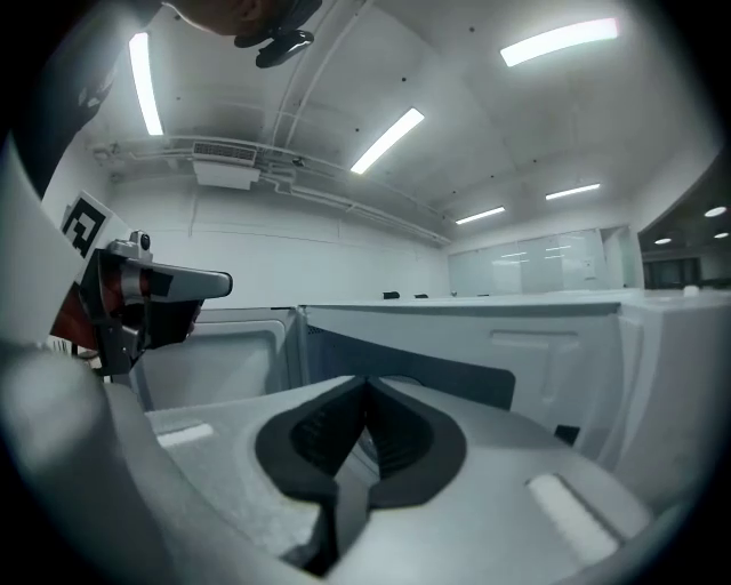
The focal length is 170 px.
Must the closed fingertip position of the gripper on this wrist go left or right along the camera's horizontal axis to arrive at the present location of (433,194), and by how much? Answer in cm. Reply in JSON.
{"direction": "right", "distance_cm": 193.2}

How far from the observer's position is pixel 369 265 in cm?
400.2

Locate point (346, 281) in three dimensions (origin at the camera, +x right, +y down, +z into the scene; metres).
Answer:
(-0.418, -0.195, 3.618)

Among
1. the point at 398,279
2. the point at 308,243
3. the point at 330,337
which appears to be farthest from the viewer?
the point at 398,279

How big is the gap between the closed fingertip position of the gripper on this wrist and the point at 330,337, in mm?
235

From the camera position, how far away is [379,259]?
13.762ft

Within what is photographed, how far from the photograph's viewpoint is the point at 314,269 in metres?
3.234

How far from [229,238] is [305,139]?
2.130 m

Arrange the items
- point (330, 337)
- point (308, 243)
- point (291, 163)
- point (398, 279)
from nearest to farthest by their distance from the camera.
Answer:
point (330, 337) < point (291, 163) < point (308, 243) < point (398, 279)

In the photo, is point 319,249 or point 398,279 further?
point 398,279

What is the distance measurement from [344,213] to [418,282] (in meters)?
2.866

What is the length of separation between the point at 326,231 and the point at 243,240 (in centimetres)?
158.3

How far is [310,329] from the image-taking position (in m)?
0.303

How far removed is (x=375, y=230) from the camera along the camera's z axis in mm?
4186

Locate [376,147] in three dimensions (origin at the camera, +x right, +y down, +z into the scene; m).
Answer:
(0.125, -1.792, 1.795)

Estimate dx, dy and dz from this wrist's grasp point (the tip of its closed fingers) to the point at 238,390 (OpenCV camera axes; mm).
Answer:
(-220, 123, 132)

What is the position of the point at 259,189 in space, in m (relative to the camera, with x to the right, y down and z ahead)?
(-1.972, -1.886, 2.622)

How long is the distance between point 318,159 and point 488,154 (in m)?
3.424

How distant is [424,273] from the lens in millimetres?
5188

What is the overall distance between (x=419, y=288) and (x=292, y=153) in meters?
4.422

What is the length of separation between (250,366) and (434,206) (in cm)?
597.6

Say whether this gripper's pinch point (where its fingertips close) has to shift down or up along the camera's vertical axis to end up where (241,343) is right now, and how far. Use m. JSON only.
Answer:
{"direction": "down", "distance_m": 0.036}

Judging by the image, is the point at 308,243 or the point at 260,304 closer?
the point at 260,304

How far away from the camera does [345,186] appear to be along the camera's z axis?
3.490 meters

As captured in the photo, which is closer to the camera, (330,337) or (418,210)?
(330,337)

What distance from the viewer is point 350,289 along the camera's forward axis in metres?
3.655

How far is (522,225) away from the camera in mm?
3659
